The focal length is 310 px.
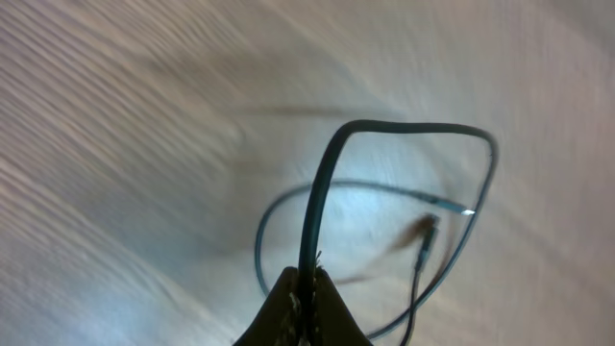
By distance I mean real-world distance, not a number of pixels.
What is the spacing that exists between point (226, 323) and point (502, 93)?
29.5 centimetres

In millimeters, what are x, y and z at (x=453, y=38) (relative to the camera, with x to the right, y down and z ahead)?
(119, -111, 254)

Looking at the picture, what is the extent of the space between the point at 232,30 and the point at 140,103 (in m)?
0.087

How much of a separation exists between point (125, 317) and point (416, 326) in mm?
234

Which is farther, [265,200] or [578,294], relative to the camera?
[578,294]

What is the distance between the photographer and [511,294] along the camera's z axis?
0.892ft

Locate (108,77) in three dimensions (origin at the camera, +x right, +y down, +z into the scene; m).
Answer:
(-0.147, -0.071, 0.227)

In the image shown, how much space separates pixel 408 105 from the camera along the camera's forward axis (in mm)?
253

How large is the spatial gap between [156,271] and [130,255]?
23 mm

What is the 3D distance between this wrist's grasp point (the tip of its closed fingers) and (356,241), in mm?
165

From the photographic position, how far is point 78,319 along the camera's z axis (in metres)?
0.233

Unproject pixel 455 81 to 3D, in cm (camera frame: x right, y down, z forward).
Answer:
(12.1, -7.6, 25.6)

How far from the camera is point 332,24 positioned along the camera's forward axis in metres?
0.243

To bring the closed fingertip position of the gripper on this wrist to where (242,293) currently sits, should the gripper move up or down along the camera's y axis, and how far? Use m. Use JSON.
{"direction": "down", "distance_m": 0.061}

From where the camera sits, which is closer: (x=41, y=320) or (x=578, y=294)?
(x=41, y=320)

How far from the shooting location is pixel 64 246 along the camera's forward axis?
229 mm

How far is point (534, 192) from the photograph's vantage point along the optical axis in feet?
0.884

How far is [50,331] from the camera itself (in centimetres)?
23.1

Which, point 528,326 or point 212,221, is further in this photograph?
point 528,326

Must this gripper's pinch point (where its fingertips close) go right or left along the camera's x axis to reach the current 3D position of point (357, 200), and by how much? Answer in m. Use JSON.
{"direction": "right", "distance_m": 0.041}

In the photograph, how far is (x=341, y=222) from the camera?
0.251 meters

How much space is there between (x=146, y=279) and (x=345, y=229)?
0.520ft

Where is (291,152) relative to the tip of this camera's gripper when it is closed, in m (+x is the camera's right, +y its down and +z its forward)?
(-0.012, -0.050, 0.150)

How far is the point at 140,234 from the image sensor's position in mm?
235

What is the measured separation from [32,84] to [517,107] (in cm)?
37.9
